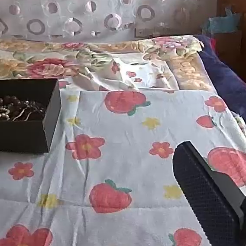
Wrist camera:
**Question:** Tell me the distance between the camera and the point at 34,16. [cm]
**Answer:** 198.8 centimeters

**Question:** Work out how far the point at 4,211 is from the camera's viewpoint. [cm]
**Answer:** 27.9 centimeters

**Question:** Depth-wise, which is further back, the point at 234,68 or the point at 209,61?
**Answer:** the point at 234,68

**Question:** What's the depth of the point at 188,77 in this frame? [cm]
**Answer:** 113.4 centimeters

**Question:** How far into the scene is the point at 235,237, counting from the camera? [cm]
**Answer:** 6.9 centimeters

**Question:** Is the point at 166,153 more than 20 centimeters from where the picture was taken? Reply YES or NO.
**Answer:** YES

